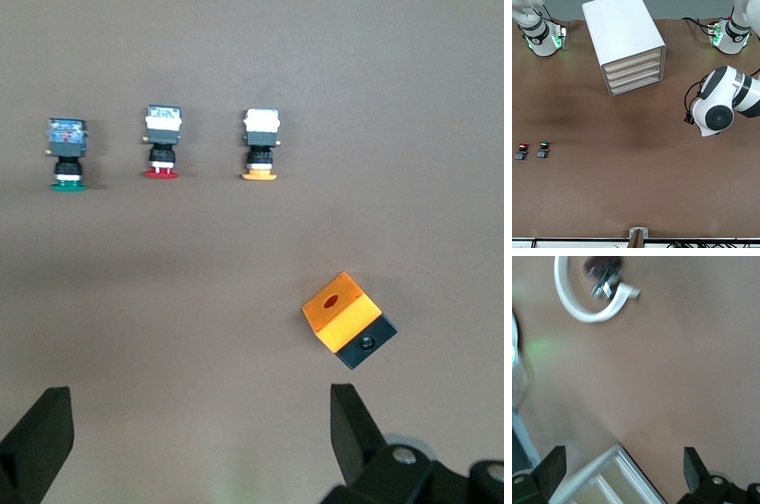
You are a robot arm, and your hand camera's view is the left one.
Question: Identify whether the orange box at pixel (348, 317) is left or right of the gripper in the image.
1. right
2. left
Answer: 1. right

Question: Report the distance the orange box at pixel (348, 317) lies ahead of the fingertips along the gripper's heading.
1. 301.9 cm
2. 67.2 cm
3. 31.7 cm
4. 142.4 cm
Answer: 3. 31.7 cm

